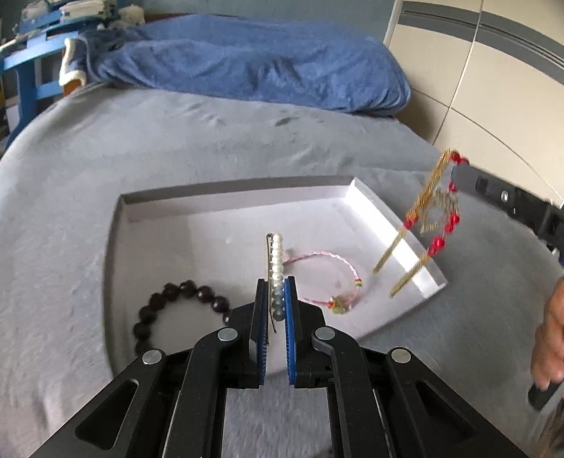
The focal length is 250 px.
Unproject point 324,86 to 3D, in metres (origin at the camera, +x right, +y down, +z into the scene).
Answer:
(0.163, -0.532, 0.803)

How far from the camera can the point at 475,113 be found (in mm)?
948

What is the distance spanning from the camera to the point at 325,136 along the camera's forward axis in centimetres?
54.5

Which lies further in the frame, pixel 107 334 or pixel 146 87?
pixel 146 87

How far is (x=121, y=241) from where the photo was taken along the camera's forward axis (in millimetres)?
189

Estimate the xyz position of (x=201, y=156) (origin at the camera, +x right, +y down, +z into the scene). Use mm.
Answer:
(-125, -114, 361)

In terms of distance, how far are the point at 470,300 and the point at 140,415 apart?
0.350 m

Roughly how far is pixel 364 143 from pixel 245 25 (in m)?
0.759

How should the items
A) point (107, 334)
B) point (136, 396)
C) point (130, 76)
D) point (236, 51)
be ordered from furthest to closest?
point (236, 51)
point (130, 76)
point (107, 334)
point (136, 396)

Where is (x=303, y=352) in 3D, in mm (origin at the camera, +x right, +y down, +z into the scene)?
(7, 41, 75)

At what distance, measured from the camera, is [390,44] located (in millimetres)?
1426

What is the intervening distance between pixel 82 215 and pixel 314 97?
827 millimetres

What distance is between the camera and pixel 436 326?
208 millimetres

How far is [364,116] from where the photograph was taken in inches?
33.87

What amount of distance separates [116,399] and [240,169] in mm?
339

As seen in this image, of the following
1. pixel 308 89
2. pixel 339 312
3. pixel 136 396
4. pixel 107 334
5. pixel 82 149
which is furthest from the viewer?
pixel 308 89

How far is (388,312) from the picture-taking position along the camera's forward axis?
0.213m

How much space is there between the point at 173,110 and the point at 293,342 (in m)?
0.601

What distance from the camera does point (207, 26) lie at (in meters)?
0.735

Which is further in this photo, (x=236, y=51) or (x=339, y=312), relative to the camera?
(x=236, y=51)

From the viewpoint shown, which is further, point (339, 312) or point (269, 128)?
point (269, 128)

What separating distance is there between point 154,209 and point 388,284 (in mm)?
256

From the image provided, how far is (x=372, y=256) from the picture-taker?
0.870 ft
